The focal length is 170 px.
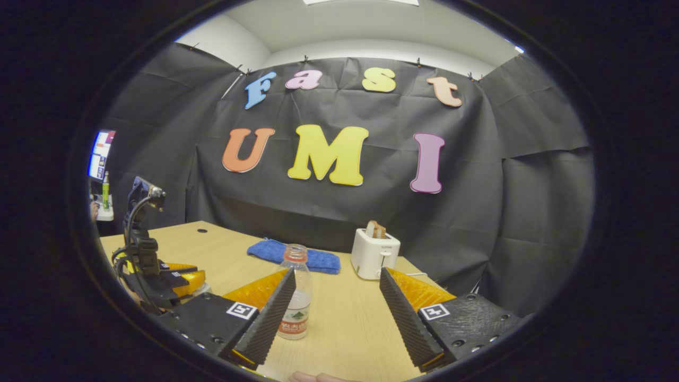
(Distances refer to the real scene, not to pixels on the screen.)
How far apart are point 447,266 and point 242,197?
1.092 metres

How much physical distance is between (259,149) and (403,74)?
40.13 inches

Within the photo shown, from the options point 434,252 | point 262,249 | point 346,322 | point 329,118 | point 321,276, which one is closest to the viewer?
point 346,322

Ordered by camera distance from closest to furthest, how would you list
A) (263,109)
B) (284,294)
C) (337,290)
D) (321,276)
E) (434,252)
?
(284,294) < (337,290) < (321,276) < (434,252) < (263,109)

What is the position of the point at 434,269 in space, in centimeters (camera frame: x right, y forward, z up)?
(42.3, 61.4, -38.1)

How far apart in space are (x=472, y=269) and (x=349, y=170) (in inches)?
31.12

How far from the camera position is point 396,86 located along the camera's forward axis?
74.5cm

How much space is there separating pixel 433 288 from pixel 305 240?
0.727m

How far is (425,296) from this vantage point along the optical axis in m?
0.082

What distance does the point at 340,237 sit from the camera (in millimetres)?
732

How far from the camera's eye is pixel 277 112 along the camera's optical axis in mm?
845

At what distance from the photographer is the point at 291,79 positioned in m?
0.867

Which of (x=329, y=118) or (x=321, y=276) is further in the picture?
(x=329, y=118)

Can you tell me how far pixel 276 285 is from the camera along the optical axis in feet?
0.338

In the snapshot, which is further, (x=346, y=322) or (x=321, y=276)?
(x=321, y=276)

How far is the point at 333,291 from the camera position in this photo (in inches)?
15.66

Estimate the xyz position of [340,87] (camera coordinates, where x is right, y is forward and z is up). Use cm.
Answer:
(-0.3, 80.4, 70.9)

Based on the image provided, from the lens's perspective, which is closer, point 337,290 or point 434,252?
point 337,290

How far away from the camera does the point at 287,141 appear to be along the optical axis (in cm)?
80.3

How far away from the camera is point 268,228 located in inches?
30.88

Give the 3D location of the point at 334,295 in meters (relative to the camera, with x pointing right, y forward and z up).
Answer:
(-0.017, 0.373, -0.300)

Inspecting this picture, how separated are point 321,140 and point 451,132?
0.627 m

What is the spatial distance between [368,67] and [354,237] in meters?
1.163
